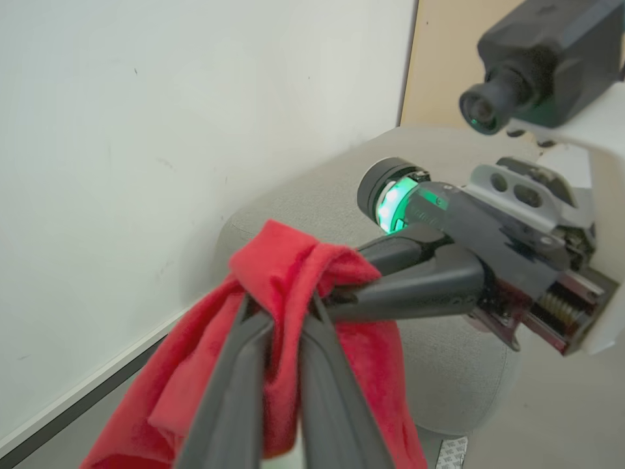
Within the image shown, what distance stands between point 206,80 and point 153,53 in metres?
0.128

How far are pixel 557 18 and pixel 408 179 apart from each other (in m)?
0.096

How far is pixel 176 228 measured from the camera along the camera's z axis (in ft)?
2.213

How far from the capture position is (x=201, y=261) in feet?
2.519

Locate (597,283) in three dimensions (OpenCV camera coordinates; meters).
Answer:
(0.095, 0.016, 0.113)

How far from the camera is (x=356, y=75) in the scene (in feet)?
3.922

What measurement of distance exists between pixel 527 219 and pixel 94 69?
0.593 meters

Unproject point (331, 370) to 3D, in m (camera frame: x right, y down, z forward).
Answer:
(0.004, 0.029, 0.067)

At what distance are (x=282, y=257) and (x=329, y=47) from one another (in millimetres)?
1078

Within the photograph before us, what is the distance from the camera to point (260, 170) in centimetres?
87.4

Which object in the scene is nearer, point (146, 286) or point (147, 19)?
point (147, 19)

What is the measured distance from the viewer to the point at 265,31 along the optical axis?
75.6cm

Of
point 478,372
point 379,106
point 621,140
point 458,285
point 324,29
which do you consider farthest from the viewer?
point 379,106

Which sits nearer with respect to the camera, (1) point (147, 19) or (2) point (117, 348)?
(1) point (147, 19)

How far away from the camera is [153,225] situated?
621mm

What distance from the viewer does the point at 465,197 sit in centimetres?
15.0

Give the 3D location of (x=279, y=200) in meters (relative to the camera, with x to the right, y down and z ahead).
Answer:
(-0.072, -0.071, 0.678)

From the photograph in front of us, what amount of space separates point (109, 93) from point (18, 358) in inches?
18.46

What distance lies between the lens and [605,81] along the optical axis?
0.106m

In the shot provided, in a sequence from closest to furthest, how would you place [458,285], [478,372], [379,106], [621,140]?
[621,140] < [458,285] < [478,372] < [379,106]

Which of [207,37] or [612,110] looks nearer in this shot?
[612,110]

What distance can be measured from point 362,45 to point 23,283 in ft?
4.037

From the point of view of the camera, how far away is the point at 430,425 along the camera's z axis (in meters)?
0.518
